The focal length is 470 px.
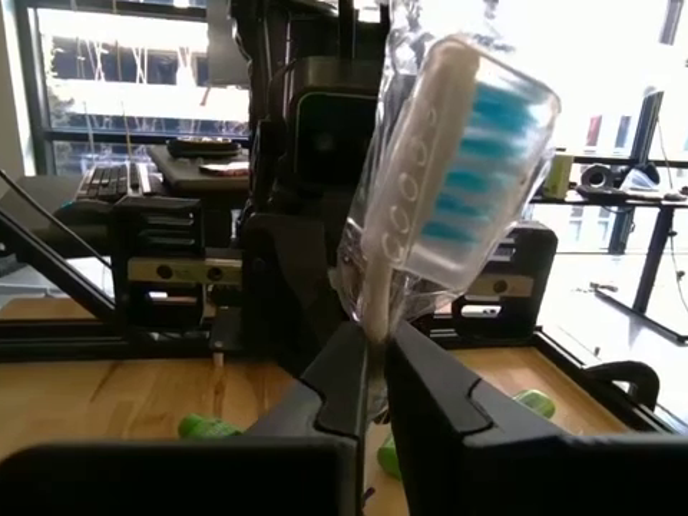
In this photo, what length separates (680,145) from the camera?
152.60 inches

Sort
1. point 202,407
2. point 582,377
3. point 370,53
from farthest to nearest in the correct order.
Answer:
point 582,377
point 202,407
point 370,53

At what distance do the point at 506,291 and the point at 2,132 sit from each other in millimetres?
3540

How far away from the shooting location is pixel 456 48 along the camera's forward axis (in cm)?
8.5

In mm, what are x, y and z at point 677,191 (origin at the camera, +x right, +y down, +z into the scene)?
(1917, -384, 2669)

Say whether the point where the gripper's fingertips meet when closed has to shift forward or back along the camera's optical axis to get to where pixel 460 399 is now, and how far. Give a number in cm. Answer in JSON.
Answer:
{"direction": "back", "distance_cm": 4.1}

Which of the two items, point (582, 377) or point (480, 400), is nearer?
point (480, 400)

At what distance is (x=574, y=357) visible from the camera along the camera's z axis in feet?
1.881

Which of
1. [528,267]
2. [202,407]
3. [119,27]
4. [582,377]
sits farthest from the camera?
[119,27]

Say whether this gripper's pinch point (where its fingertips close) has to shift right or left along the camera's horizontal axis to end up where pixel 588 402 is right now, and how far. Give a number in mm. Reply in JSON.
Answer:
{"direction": "right", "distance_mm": 261}

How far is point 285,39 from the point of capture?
243 mm

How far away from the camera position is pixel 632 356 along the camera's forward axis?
2.476 metres

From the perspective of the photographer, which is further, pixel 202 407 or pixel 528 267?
pixel 202 407

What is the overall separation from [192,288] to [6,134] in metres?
3.452

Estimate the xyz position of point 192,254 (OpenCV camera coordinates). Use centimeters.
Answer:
(-6.4, -0.2, 19.4)

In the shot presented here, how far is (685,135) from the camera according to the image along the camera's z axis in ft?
12.662

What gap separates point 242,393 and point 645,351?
272.7 centimetres

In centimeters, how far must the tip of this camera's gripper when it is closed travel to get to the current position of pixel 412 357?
2.6

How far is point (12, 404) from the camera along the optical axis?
0.438m

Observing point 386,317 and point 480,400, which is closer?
point 480,400

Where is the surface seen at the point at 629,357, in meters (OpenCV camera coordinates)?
(1.521, 0.531, 2.473)

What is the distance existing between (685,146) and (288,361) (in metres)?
4.815

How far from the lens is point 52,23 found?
2.937 m

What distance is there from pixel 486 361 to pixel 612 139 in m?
3.709

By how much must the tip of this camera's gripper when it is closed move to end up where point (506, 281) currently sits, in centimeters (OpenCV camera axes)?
(6.4, -0.8, 9.9)

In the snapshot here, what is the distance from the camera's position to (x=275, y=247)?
0.169 meters

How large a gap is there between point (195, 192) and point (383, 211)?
862 millimetres
